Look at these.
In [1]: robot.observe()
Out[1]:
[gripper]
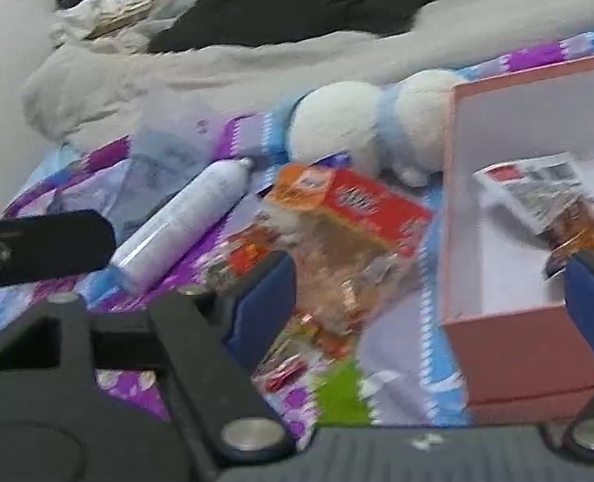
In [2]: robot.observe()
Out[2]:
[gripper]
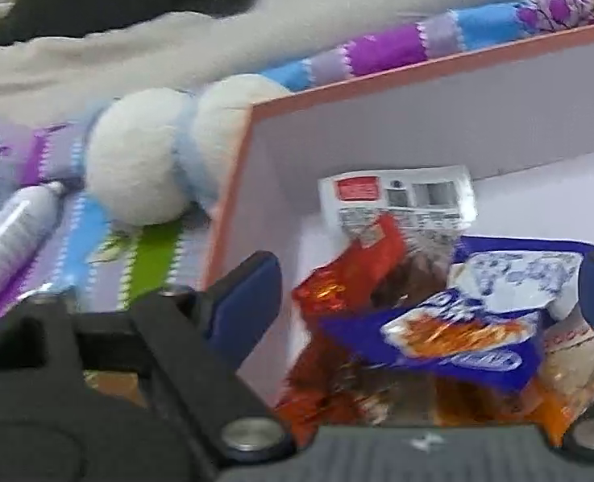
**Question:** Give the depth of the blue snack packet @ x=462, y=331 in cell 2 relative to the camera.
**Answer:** ~31.5 cm

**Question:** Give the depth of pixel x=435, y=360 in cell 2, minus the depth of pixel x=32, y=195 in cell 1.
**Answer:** -62.3 cm

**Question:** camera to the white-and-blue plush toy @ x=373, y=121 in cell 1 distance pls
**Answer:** ~62.7 cm

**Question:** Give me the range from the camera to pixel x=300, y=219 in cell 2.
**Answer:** ~48.3 cm

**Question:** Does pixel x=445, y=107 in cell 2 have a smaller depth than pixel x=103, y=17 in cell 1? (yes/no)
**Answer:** Yes

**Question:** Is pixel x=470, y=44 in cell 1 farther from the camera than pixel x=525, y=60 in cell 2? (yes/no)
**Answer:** Yes

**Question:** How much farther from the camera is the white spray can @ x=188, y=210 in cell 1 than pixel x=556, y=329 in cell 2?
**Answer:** 39.0 cm

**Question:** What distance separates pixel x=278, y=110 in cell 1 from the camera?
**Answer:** ~74.0 cm

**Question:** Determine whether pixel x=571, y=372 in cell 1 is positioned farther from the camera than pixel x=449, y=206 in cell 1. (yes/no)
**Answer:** No

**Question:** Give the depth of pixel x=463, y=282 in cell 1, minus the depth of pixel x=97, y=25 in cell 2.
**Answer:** -36.1 cm

